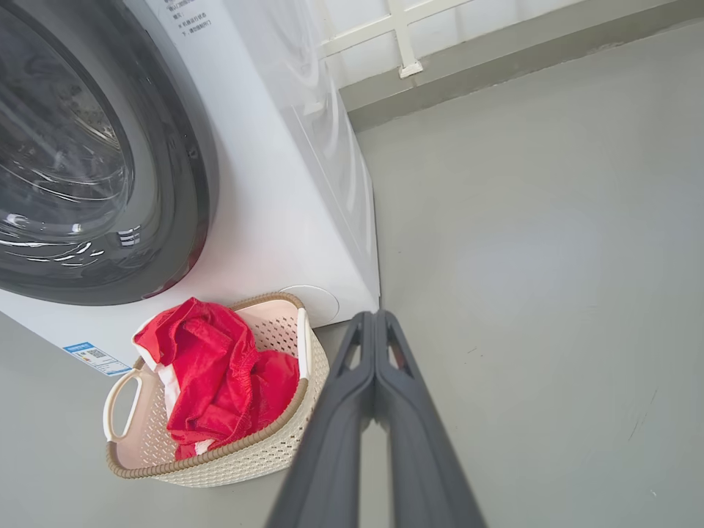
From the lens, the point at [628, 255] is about 50 cm away.
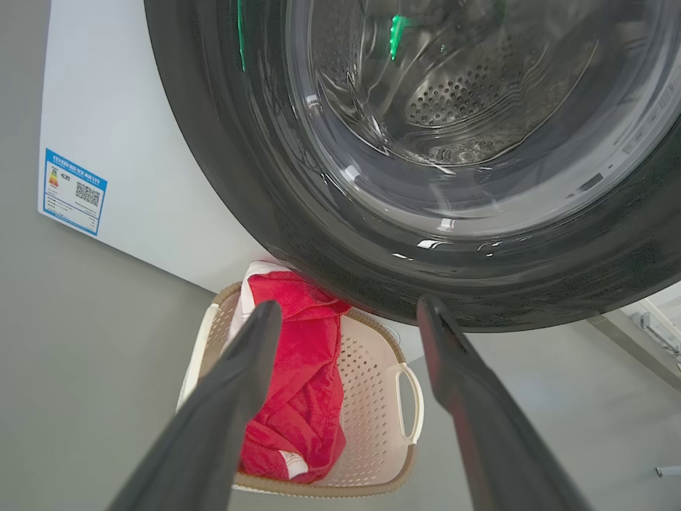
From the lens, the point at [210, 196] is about 38 cm away.
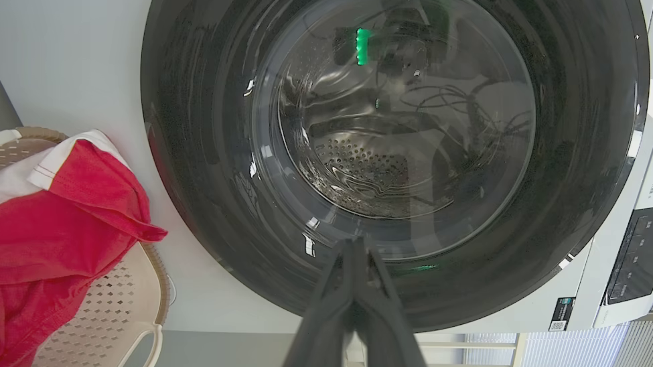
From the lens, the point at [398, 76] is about 32 cm away.
